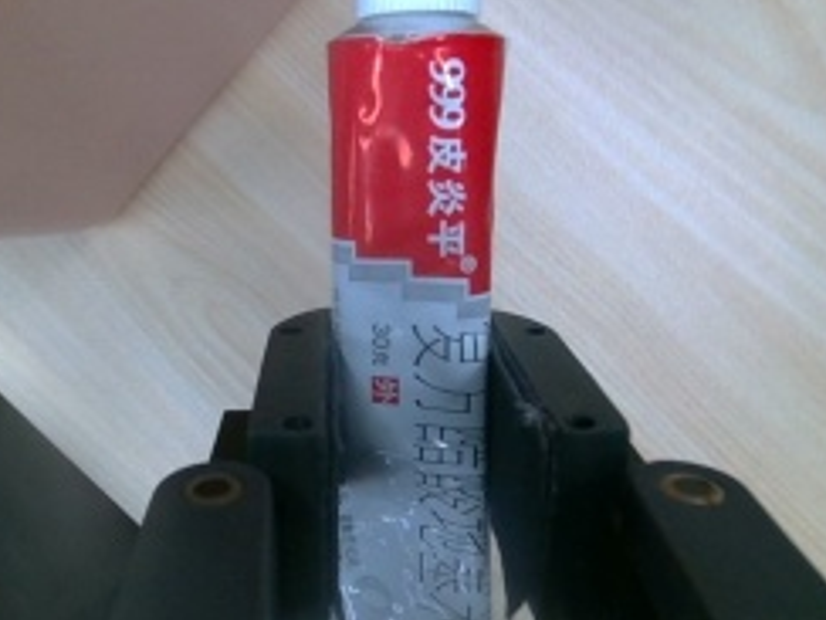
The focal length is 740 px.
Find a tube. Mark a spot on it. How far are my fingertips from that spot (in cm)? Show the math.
Where the fingertips would meet: at (399, 371), depth ~ 11.2 cm
Tube: at (414, 62), depth ~ 8.4 cm
Ahead = object depth - fingertip depth = 8.4 - 11.2 = -2.8 cm
Right of the fingertips ~ 0.0 cm
Down from the fingertips ~ -3.7 cm
Straight-line distance = sqrt(ahead**2 + right**2 + down**2) = sqrt((-2.8)**2 + 0.0**2 + (-3.7)**2) = 4.6 cm
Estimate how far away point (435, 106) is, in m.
0.09
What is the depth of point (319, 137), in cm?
22.6
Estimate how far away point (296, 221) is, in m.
0.23
